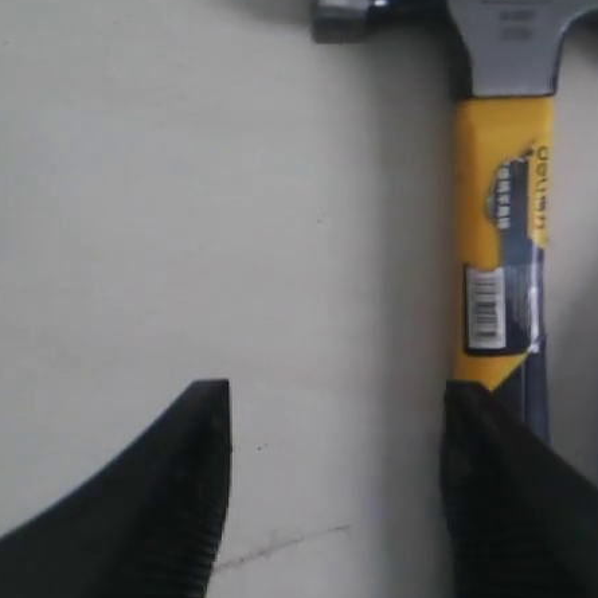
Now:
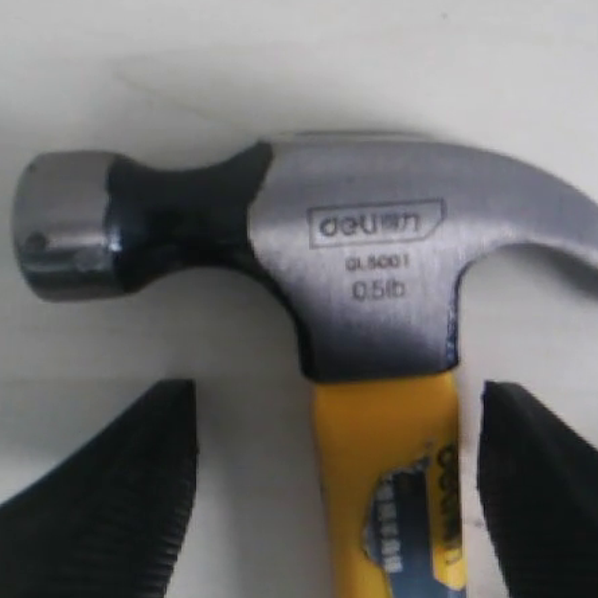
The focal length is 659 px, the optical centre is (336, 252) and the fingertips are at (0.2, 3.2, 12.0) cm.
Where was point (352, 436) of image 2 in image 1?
[486, 134]
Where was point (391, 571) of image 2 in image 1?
[502, 228]
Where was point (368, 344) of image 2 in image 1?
[506, 71]
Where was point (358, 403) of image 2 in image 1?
[493, 113]
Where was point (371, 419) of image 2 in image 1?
[500, 124]
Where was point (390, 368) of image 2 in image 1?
[517, 89]
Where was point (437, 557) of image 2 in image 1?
[530, 221]
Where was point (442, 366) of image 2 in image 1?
[547, 90]
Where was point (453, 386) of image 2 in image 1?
[549, 107]
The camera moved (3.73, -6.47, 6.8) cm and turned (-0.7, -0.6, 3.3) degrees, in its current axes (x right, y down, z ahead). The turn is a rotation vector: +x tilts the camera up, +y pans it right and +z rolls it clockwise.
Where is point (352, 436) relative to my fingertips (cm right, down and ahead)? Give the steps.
Same point in image 1: (486, 134)
Lens distortion: small
Without the rotation = (486, 134) rotated by (0.7, 0.6, -3.3) degrees = (486, 117)
Shift in y = 117 − 436 = -319 px
Pixels from centre = 117 − 252 = -135 px
Depth = (focal length × move down − pixels from centre × move ahead) ÷ shift = (659 × (-6.47) − (-135) × 6.8) ÷ (-319) = (-4263.73 − (-918)) ÷ (-319) = -3345.73 ÷ (-319) = 10.5 cm
Right of the camera = (x − centre x) × depth ÷ focal length = (352 − 336) × 10.5 ÷ 659 = 0.3 cm
Down from the camera = (y − centre y) × depth ÷ focal length = (436 − 252) × 10.5 ÷ 659 = 2.9 cm
Offset = (right, down, depth) − fingertips = (0.3, 2.9, 10.5) − (0.2, 3.2, 12.0) = (0.1, -0.3, -1.5) cm
Between the fingers? yes
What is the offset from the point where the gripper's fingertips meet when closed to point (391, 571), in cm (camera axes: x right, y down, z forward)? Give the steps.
Same point in image 1: (502, 228)
Lens distortion: small
Without the rotation = (502, 228) rotated by (0.7, 0.6, -3.3) degrees = (508, 210)
Shift in y = 210 − 571 = -361 px
Pixels from centre = 210 − 252 = -42 px
Depth = (focal length × move down − pixels from centre × move ahead) ÷ shift = (659 × (-6.47) − (-42) × 6.8) ÷ (-361) = (-4263.73 − (-285.6)) ÷ (-361) = -3978.13 ÷ (-361) = 11.0 cm
Right of the camera = (x − centre x) × depth ÷ focal length = (391 − 336) × 11.0 ÷ 659 = 0.9 cm
Down from the camera = (y − centre y) × depth ÷ focal length = (571 − 252) × 11.0 ÷ 659 = 5.3 cm
Offset = (right, down, depth) − fingertips = (0.9, 5.3, 11.0) − (0.2, 3.2, 12.0) = (0.7, 2.1, -1.0) cm
Between the fingers? maybe
